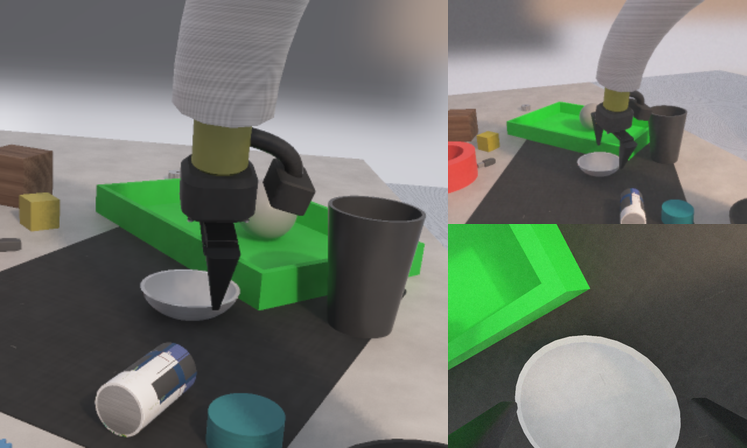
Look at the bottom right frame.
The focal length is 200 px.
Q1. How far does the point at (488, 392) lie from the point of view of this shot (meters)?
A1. 0.133 m.

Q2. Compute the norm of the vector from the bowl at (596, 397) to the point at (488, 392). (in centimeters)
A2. 7.5 cm.

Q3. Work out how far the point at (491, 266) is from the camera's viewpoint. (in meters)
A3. 0.106 m.

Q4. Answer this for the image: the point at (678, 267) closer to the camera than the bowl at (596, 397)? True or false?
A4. True.

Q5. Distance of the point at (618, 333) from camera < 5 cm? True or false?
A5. False.

